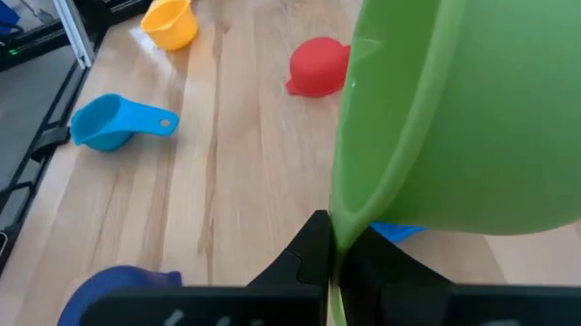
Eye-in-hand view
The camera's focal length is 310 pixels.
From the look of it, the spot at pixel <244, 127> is 311 millimeters from the camera.
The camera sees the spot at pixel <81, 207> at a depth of 324 millimeters.
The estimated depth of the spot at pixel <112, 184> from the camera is 328 millimeters.
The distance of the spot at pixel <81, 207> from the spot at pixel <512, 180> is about 371 millimeters.
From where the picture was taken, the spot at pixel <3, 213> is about 339 millimeters away.
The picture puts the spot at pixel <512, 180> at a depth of 70 millimeters.
